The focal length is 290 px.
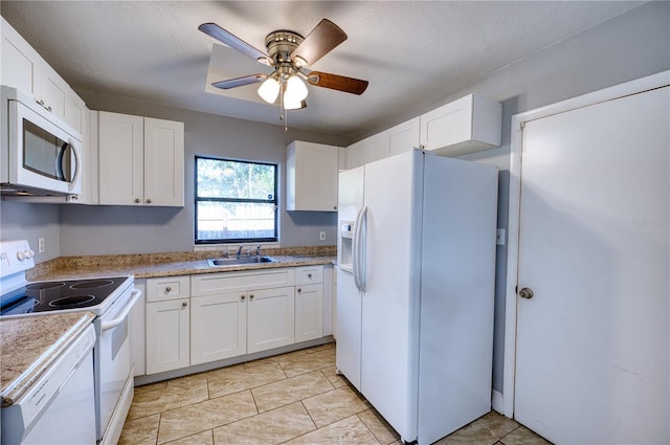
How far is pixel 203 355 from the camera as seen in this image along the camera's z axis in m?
2.47

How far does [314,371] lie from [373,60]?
101 inches

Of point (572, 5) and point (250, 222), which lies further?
point (250, 222)

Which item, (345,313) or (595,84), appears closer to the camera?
(595,84)

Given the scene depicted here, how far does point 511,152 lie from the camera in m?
2.00

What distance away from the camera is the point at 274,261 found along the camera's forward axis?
117 inches

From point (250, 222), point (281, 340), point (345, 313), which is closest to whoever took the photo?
point (345, 313)

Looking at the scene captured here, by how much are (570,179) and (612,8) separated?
0.89m

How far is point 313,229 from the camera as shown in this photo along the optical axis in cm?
363

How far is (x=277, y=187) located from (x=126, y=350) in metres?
2.12

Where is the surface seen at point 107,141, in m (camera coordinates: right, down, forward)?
(-1.90, -0.67, 2.39)

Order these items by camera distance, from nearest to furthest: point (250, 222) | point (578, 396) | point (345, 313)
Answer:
point (578, 396) → point (345, 313) → point (250, 222)

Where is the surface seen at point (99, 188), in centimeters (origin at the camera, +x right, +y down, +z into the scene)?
(-195, -28, 238)

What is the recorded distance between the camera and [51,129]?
147 centimetres

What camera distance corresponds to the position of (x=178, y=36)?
1751 mm

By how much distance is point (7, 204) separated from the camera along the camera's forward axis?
176cm

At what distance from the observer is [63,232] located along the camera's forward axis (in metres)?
2.48

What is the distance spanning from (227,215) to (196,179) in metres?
0.49

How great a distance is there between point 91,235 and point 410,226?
9.11ft

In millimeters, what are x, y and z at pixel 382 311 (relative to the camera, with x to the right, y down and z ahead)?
(318, 594, 1917)

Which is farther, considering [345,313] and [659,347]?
[345,313]

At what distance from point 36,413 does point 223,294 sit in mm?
1701

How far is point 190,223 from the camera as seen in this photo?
2975mm
